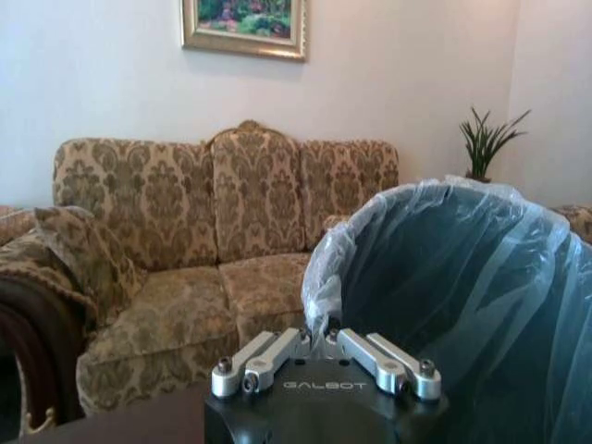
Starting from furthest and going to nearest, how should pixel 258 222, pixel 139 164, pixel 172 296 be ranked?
1. pixel 258 222
2. pixel 139 164
3. pixel 172 296

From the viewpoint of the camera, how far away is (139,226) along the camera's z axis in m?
1.535

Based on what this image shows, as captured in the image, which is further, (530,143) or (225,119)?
(530,143)

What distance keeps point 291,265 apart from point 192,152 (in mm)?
724

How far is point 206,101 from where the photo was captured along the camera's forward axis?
1.902 meters

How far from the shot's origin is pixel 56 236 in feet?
3.464

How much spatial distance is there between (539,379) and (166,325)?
1.116 metres

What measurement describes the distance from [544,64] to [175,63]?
10.172 feet

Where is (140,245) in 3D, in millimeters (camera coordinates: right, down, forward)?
(-800, 82, 1532)

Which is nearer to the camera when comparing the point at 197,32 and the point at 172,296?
the point at 172,296

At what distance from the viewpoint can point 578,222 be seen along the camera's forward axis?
1352 millimetres

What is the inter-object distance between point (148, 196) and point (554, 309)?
1.656 meters

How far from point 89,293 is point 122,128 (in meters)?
0.930

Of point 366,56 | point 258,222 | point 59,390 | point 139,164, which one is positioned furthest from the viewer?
point 366,56

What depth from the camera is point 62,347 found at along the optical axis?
0.995 metres

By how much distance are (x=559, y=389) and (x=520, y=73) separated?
348.1 centimetres

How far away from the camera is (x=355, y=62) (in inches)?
88.57

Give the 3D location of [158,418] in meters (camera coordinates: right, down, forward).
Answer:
(-0.309, 0.327, 0.669)

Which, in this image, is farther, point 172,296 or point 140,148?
point 140,148

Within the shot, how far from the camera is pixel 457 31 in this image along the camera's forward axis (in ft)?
8.452

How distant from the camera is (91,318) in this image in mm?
1087

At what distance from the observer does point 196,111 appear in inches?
74.30

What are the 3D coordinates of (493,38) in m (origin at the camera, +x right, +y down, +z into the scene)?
(1.825, -1.289, 2.747)
